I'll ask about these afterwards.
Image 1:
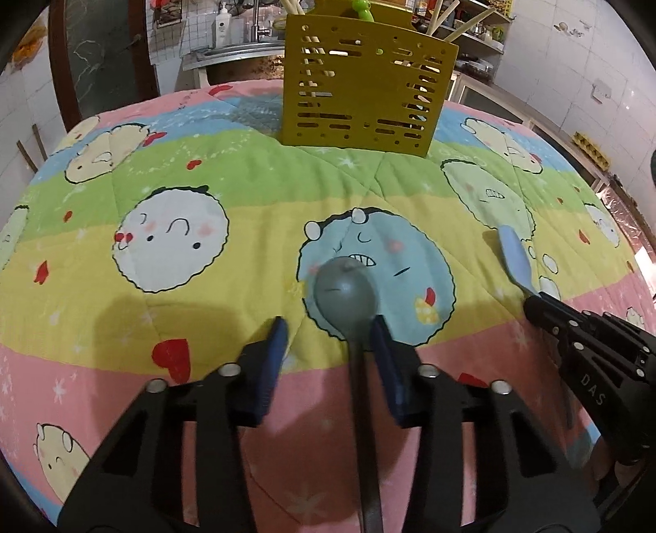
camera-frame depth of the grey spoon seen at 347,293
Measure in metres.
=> 0.125 m
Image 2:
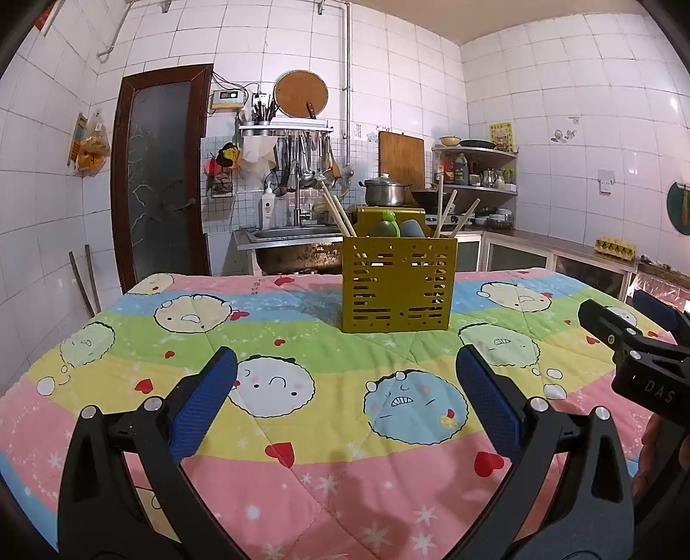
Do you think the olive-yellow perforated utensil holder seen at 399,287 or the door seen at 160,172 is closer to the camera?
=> the olive-yellow perforated utensil holder
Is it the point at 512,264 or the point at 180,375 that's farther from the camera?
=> the point at 512,264
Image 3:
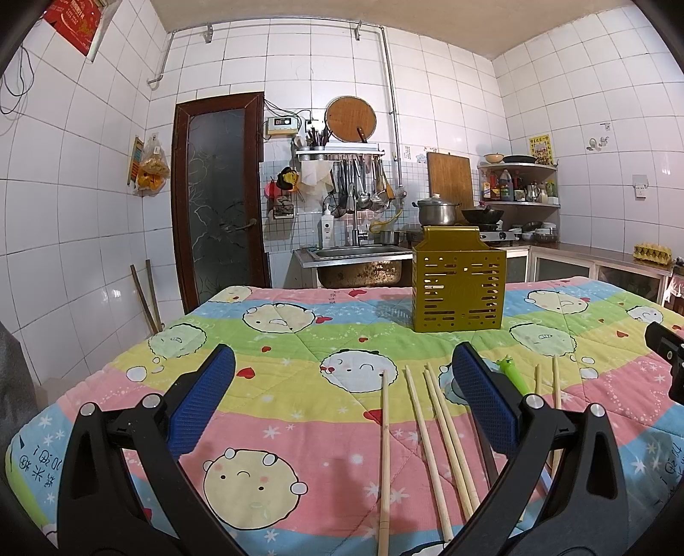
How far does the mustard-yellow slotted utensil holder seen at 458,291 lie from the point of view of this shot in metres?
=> 0.380 m
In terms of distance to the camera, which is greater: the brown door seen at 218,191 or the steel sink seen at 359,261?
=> the brown door
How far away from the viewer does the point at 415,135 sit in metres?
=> 1.762 m
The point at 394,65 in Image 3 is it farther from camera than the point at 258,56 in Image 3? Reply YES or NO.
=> YES
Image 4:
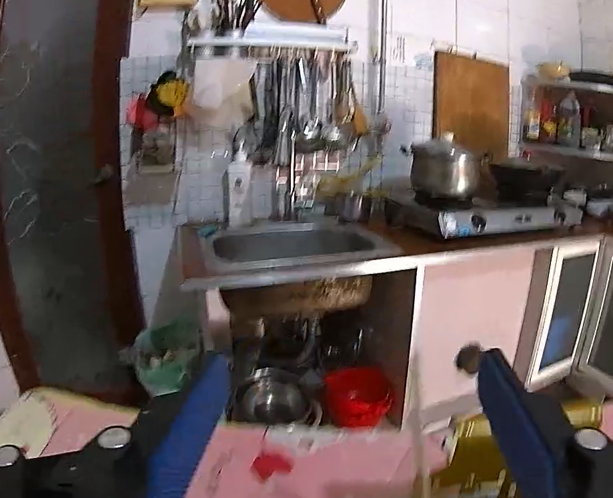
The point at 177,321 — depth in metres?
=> 1.460 m
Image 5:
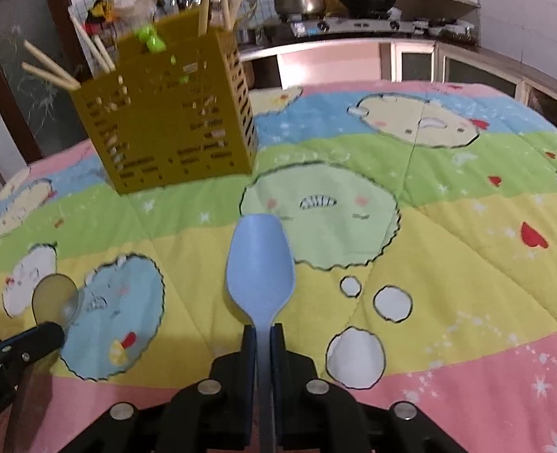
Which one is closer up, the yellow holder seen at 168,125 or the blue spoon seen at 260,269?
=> the blue spoon
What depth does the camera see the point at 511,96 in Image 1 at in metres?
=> 1.060 m
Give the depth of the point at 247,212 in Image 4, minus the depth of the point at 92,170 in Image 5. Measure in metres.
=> 1.093 m
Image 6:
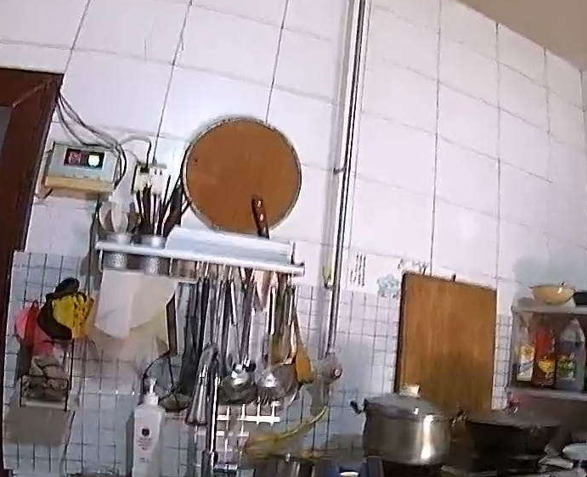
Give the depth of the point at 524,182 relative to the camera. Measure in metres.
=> 2.082 m
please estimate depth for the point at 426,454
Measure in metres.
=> 1.205 m
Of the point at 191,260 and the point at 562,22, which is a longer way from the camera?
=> the point at 562,22
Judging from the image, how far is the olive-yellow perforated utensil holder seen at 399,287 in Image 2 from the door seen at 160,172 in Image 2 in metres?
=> 1.607 m
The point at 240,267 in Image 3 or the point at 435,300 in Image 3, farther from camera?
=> the point at 240,267 in Image 3
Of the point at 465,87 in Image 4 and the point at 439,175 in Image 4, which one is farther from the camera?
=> the point at 465,87 in Image 4
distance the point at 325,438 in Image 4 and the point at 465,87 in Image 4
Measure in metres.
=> 1.633 m
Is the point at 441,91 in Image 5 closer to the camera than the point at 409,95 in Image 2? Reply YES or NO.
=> YES
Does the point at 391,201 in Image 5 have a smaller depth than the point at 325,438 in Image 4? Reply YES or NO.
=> YES
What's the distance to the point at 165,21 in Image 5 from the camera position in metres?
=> 0.217 m
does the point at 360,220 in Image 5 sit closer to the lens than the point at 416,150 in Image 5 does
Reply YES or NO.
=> YES
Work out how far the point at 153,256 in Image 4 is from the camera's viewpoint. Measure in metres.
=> 1.418 m
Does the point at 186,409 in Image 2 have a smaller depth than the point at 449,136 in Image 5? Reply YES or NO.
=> YES
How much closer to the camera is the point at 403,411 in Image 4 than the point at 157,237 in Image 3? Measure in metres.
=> 0.251 m
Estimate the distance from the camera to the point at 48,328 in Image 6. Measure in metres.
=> 1.135 m
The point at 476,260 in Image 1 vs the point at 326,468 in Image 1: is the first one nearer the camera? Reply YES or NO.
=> NO
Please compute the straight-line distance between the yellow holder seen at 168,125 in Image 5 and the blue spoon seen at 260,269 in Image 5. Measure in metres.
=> 0.168 m
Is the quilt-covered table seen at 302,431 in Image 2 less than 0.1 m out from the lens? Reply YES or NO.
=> NO
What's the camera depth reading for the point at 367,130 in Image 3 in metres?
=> 1.656 m
